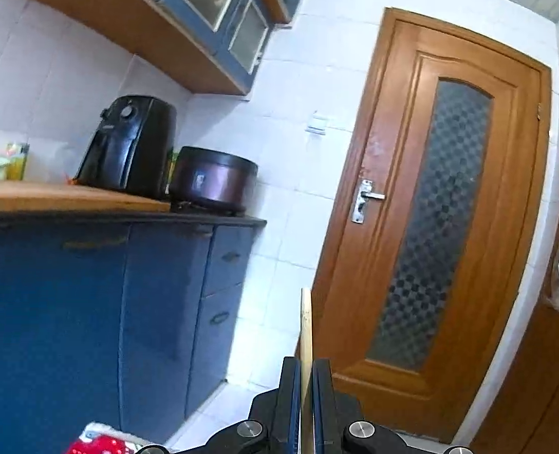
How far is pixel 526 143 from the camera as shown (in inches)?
41.68

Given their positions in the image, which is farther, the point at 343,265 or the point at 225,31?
the point at 343,265

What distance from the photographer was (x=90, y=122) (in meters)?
0.916

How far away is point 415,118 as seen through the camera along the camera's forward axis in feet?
3.922

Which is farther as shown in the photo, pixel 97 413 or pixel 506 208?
pixel 506 208

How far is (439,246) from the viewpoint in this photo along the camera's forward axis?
1173 millimetres

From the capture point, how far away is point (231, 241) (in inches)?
43.96

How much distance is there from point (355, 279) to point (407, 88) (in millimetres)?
857

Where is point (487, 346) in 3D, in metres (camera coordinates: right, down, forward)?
(0.896, 0.486, 1.084)

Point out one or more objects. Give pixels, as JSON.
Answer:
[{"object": "thin wooden chopstick", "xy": [305, 323]}]

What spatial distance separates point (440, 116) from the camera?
3.845 feet

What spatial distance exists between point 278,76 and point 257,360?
129.8 cm

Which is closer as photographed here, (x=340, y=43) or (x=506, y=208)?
(x=506, y=208)

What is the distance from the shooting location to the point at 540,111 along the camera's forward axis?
40.66 inches

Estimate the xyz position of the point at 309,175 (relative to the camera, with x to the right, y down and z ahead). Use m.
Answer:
(0.119, -0.213, 1.304)

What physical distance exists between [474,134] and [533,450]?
124.1cm

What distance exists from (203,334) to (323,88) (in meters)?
1.105

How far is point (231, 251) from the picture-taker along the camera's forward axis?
3.734 feet
